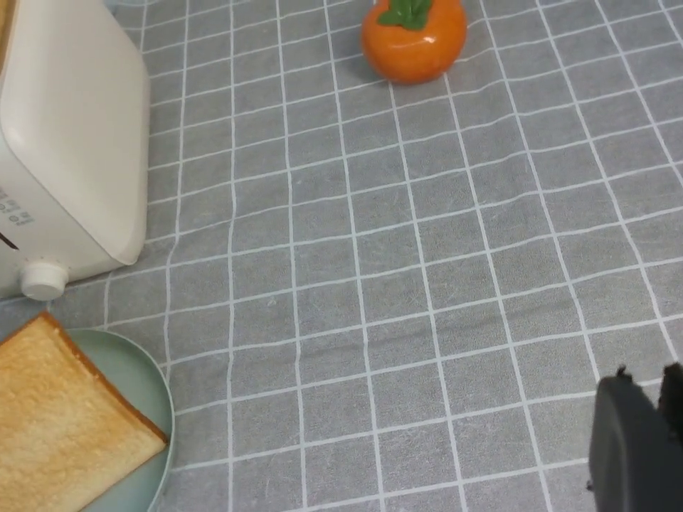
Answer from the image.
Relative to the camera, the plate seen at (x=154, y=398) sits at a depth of 45.9 cm.
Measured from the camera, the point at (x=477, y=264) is 45.6 cm away.
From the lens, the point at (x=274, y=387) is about 44.7 cm away.
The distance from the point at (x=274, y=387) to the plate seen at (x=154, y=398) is 8.5 cm.
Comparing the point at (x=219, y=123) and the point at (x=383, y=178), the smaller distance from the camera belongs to the point at (x=383, y=178).
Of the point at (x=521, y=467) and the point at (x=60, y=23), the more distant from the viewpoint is the point at (x=60, y=23).
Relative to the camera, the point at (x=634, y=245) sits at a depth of 43.1 cm.
